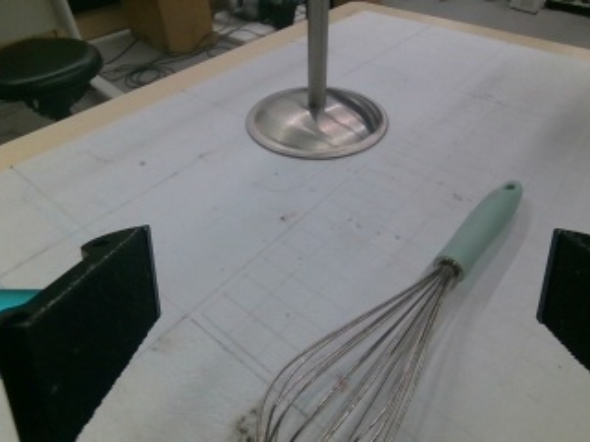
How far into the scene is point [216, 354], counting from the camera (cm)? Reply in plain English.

The distance between the lens and point [216, 354] is 23.7 cm.

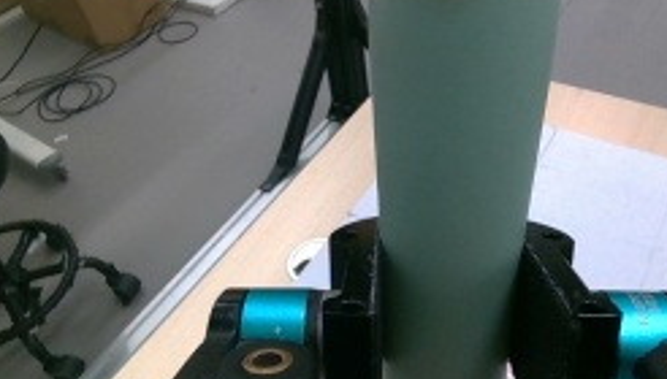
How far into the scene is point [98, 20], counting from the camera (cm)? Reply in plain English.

The distance between the lens and point [98, 20] is 207.6 cm.

